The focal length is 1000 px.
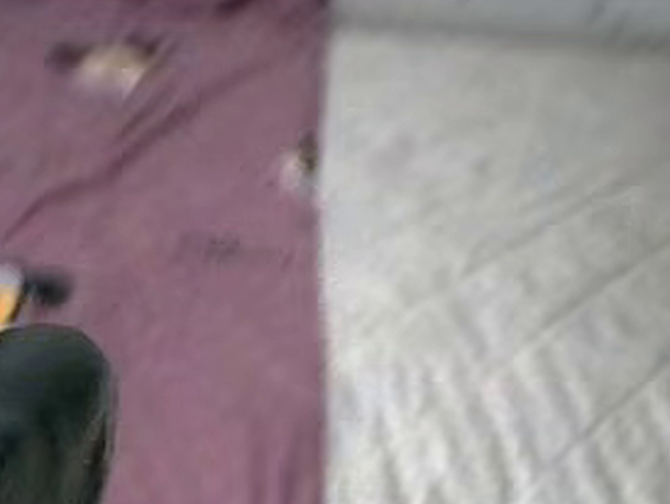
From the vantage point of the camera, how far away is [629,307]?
2.740ft

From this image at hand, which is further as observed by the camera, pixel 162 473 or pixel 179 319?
pixel 179 319

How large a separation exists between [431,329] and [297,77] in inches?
17.97

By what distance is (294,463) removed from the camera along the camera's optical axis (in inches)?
24.12

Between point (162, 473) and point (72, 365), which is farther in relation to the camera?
point (162, 473)

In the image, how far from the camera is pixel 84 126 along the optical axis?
3.252 ft

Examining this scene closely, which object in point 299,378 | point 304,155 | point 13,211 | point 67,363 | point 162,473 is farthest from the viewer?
point 304,155

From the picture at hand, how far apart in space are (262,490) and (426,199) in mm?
456

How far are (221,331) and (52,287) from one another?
0.139 m

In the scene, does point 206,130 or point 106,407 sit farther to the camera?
point 206,130

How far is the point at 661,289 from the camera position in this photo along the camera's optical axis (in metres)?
0.864

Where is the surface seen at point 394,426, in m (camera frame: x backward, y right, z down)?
(-0.678, 0.041, 0.121)

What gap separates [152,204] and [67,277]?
128 mm

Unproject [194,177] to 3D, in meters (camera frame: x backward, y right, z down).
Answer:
(-0.920, -0.128, -0.067)

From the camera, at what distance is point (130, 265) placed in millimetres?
797

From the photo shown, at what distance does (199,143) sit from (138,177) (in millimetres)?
87

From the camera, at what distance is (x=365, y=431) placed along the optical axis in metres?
0.671

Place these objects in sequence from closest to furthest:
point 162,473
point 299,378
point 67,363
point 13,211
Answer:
point 67,363
point 162,473
point 299,378
point 13,211

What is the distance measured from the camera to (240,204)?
888 millimetres

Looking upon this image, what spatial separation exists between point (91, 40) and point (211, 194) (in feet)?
1.230

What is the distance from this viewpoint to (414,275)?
33.51 inches

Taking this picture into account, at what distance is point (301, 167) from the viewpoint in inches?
37.92

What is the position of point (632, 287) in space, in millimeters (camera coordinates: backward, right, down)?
(-864, 261, 32)
